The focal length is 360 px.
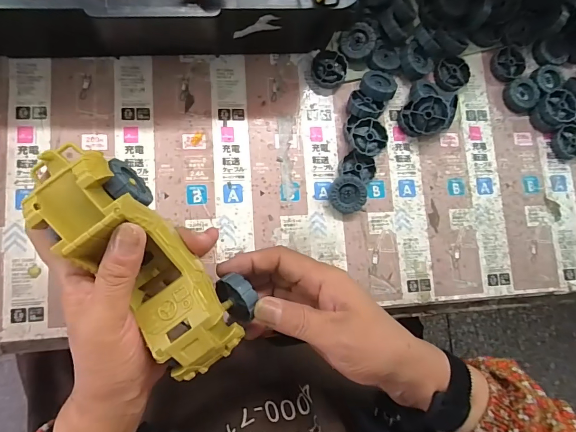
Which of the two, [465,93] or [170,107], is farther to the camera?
[465,93]

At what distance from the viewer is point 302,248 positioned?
37.5 centimetres

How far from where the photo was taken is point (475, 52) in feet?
1.44

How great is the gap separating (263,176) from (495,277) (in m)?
0.28

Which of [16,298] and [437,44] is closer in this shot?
[16,298]

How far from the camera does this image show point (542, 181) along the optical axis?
0.43 metres

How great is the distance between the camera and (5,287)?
0.32 m

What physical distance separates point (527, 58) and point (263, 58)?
32.7 cm

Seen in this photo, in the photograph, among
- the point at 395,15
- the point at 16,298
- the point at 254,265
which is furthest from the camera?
the point at 395,15

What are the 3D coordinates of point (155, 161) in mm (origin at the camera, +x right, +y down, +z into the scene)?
(-133, -55, 360)

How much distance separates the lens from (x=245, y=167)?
0.38 metres

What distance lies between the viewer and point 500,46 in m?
0.44

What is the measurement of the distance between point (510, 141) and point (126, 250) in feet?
1.43

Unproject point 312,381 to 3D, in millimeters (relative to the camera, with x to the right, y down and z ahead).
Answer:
(22, 153, 334)

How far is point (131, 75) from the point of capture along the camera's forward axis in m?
0.37

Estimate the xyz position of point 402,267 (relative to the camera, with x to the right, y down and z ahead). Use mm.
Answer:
(122, 55, 392)

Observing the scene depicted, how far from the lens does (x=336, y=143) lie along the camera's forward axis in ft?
1.31

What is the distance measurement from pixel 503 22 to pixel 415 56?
0.12 metres

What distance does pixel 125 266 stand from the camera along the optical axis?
0.22 m

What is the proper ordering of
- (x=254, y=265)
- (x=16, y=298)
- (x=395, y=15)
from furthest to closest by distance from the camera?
(x=395, y=15) → (x=16, y=298) → (x=254, y=265)

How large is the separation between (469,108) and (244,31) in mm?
274

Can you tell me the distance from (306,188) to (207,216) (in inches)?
4.26

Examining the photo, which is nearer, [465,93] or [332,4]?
[332,4]
